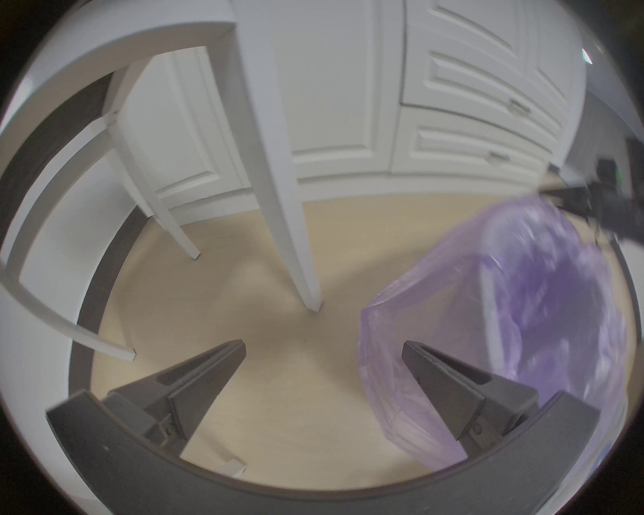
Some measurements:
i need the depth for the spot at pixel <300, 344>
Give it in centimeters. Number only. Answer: 28.3
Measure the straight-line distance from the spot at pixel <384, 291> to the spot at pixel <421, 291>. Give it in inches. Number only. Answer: 2.9
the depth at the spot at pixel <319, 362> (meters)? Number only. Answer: 0.263
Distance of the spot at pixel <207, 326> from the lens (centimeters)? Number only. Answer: 31.1
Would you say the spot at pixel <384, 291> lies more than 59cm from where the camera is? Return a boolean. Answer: False
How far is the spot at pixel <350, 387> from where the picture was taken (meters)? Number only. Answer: 0.235
